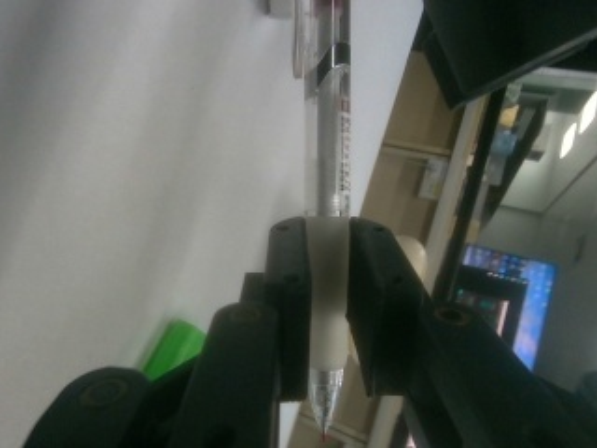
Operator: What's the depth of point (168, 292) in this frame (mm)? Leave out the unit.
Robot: 190
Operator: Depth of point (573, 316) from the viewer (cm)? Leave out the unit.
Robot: 231.4
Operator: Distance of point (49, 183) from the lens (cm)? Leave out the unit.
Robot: 12.2
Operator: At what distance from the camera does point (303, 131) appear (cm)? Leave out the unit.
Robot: 28.8
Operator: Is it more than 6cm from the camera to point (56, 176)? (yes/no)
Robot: Yes.
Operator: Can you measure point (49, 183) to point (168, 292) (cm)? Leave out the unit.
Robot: 8.3
